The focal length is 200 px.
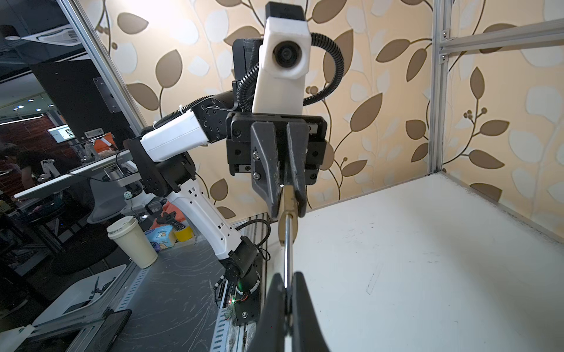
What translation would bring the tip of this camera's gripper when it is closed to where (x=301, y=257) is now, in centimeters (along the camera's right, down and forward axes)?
(3.8, 20.1, 51.9)

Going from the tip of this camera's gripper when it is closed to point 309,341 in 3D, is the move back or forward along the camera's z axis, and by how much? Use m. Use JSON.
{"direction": "back", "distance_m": 0.037}

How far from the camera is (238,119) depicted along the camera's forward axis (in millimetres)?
178

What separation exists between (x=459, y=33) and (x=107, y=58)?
3.485ft

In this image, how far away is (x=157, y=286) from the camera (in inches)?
26.40

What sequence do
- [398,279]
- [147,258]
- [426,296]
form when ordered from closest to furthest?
[426,296], [398,279], [147,258]

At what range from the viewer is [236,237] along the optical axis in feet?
1.675

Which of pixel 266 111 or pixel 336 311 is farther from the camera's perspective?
pixel 336 311

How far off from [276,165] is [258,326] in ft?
0.360

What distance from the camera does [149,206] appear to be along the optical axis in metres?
1.216

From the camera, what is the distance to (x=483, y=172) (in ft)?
2.071

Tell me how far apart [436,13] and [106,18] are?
0.986 meters

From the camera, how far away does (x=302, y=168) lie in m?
0.159

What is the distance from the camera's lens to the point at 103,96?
2.323ft

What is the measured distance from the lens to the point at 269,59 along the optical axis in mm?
144

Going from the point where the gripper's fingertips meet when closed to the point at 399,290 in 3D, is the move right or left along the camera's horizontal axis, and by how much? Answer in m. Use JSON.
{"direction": "right", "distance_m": 0.256}

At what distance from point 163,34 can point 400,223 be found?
90.2 cm

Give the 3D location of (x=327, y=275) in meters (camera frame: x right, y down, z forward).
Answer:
(0.103, 0.267, 0.539)

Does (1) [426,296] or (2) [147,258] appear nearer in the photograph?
(1) [426,296]

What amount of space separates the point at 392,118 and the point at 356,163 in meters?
0.203

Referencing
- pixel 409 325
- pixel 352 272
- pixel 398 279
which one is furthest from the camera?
pixel 352 272

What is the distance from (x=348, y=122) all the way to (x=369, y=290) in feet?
1.675

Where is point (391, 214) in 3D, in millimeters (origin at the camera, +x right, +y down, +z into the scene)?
(340, 138, 661)

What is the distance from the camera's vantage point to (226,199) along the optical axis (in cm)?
82.3

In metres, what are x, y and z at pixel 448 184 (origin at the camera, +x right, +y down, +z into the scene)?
(0.568, 0.047, 0.705)

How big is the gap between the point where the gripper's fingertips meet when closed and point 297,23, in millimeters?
155

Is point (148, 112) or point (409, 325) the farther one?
point (148, 112)
